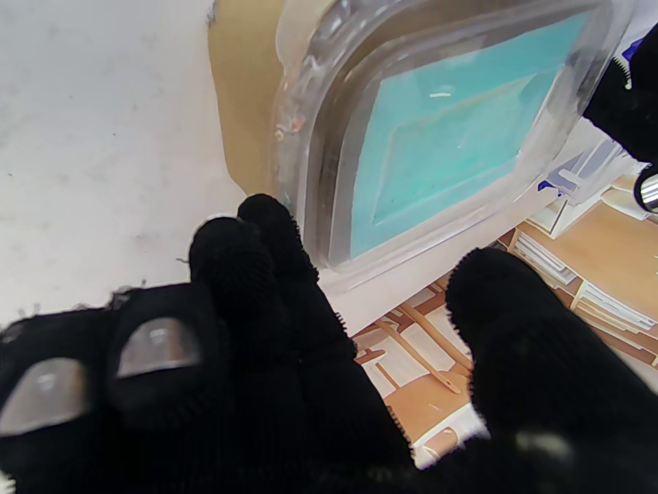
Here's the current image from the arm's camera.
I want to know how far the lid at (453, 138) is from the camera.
0.15 m

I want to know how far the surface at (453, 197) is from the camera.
0.18 m

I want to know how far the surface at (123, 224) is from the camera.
0.16 m

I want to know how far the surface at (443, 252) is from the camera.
0.46 m

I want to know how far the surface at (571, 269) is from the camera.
0.67 m

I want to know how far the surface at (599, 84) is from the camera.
0.19 m

